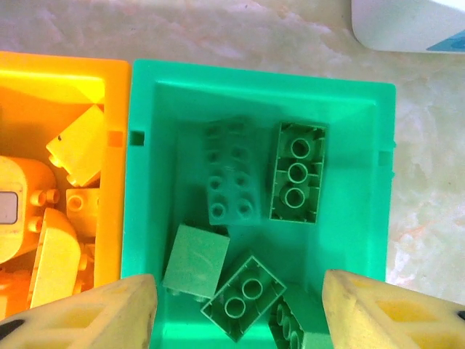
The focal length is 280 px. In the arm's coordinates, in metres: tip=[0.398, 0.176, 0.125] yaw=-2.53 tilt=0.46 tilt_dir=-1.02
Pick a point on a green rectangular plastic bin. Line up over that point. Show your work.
Green rectangular plastic bin: at (176, 97)
Going straight down, the gripper lands at: (234, 230)
Error right in the image ≈ -0.029 m
Error up in the image ≈ 0.078 m
Image right, in the arm's axes = (cos(yaw), sin(yaw)) = (cos(-2.53), sin(-2.53)) = (-0.819, -0.574)
Image up, in the arm's axes = (-sin(yaw), cos(yaw)) = (0.574, -0.819)
Move = error right * image right + error up * image up = -0.029 * (-0.819, -0.574) + 0.078 * (0.574, -0.819) = (0.069, -0.047) m
Goal = tip + move = (0.398, 0.176) + (0.069, -0.047) = (0.467, 0.129) m
Distance to move = sqrt(0.069^2 + (-0.047)^2) = 0.083 m
Lined up before moving (within 0.02 m)? 0.083 >= 0.02, so no
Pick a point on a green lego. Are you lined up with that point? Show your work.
Green lego: at (199, 250)
Going straight down, the gripper lands at: (234, 230)
Error right in the image ≈ -0.021 m
Error up in the image ≈ -0.006 m
Image right, in the arm's axes = (cos(yaw), sin(yaw)) = (cos(-2.53), sin(-2.53)) = (-0.819, -0.574)
Image up, in the arm's axes = (-sin(yaw), cos(yaw)) = (0.574, -0.819)
Move = error right * image right + error up * image up = -0.021 * (-0.819, -0.574) + (-0.006) * (0.574, -0.819) = (0.014, 0.017) m
Goal = tip + move = (0.398, 0.176) + (0.014, 0.017) = (0.412, 0.193) m
Distance to move = sqrt(0.014^2 + 0.017^2) = 0.022 m
Lined up (within 0.02 m)? 0.022 >= 0.02, so no
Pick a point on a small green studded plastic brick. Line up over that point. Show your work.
Small green studded plastic brick: at (299, 163)
Going straight down, the gripper lands at: (234, 230)
Error right in the image ≈ 0.043 m
Error up in the image ≈ 0.046 m
Image right, in the arm's axes = (cos(yaw), sin(yaw)) = (cos(-2.53), sin(-2.53)) = (-0.819, -0.574)
Image up, in the arm's axes = (-sin(yaw), cos(yaw)) = (0.574, -0.819)
Move = error right * image right + error up * image up = 0.043 * (-0.819, -0.574) + 0.046 * (0.574, -0.819) = (-0.009, -0.062) m
Goal = tip + move = (0.398, 0.176) + (-0.009, -0.062) = (0.389, 0.114) m
Distance to move = sqrt((-0.009)^2 + (-0.062)^2) = 0.063 m
Lined up before moving (within 0.02 m)? 0.063 >= 0.02, so no
